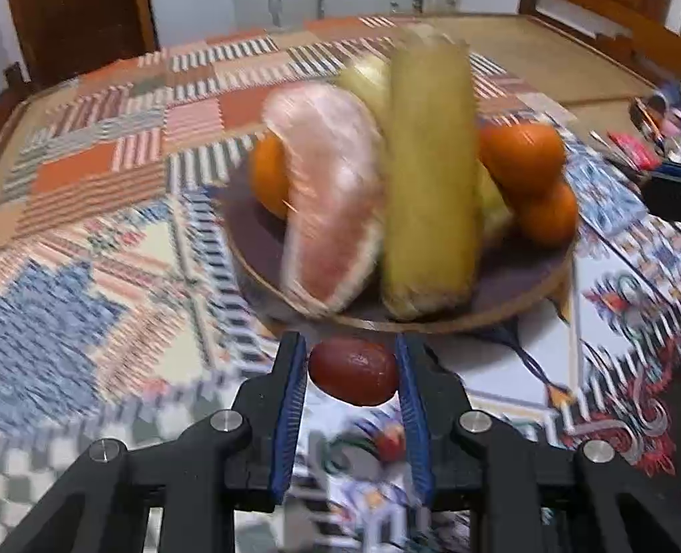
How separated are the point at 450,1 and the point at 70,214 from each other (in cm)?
207.1

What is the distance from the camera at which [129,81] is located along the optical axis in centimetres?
86.3

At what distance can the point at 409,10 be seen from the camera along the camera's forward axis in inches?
75.09

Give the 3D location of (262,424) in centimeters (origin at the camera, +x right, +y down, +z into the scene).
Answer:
(-1.7, 3.2, 8.3)

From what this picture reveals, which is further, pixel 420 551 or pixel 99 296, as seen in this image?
pixel 99 296

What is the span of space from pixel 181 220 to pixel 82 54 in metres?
2.594

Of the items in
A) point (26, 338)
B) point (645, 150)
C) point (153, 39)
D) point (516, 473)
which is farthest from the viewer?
point (153, 39)

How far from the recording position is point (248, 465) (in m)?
0.073

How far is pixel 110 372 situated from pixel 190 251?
0.083 meters

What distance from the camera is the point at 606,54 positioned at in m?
1.060

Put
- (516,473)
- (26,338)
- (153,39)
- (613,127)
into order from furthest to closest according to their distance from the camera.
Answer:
(153,39)
(613,127)
(26,338)
(516,473)

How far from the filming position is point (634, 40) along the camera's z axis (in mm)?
927

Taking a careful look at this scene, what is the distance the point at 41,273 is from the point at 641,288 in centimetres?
36.5

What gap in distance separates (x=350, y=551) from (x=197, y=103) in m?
0.824

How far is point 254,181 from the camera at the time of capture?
201 millimetres

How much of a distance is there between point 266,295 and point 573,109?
0.846 meters

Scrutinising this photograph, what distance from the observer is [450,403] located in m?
0.088

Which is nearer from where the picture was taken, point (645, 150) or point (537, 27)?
point (645, 150)

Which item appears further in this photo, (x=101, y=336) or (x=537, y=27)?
(x=537, y=27)

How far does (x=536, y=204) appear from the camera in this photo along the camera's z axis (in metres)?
0.170

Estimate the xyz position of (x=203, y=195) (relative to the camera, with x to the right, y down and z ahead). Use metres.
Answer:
(-0.090, -0.052, 0.256)

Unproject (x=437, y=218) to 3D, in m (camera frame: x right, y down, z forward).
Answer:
(0.034, -0.020, 0.141)

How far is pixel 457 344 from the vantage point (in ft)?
0.572
